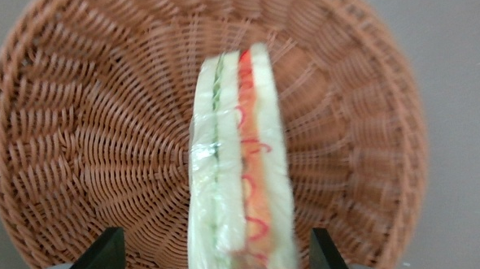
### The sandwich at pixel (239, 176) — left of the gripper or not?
No

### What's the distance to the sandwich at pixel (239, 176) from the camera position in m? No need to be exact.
Looks like 0.15 m.

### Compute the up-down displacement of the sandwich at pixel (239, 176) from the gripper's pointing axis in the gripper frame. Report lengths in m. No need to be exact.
0.03 m up in the tool frame.

